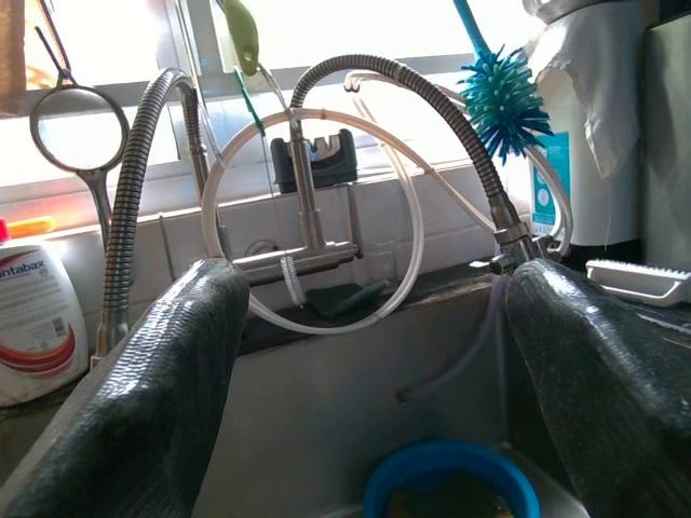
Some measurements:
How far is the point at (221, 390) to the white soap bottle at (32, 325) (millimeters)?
~363 mm
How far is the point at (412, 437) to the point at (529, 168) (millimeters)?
~337 mm
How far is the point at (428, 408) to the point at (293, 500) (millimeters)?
~173 mm
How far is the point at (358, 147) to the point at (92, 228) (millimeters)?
~296 mm
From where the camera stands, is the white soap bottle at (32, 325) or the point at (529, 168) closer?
The white soap bottle at (32, 325)
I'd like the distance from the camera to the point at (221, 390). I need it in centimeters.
~8.1 cm
